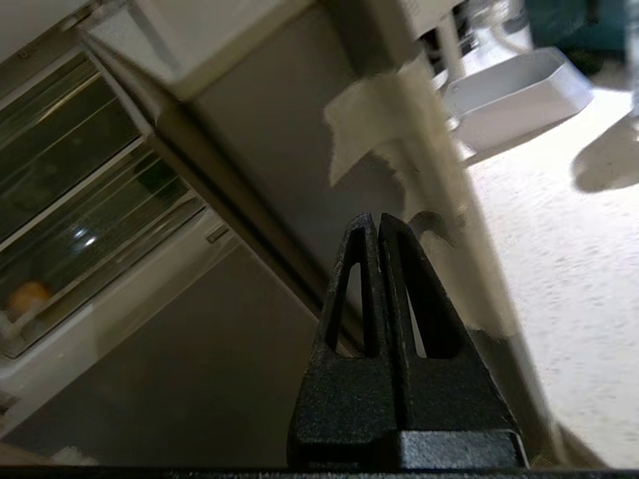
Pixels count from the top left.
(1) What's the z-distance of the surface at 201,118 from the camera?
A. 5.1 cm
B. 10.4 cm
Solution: B
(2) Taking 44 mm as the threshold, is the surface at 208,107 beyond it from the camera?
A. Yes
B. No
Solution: A
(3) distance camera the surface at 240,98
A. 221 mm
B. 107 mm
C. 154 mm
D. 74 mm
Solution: B
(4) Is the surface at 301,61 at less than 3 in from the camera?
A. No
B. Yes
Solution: A
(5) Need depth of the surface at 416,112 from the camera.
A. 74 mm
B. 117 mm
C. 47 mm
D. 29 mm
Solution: B
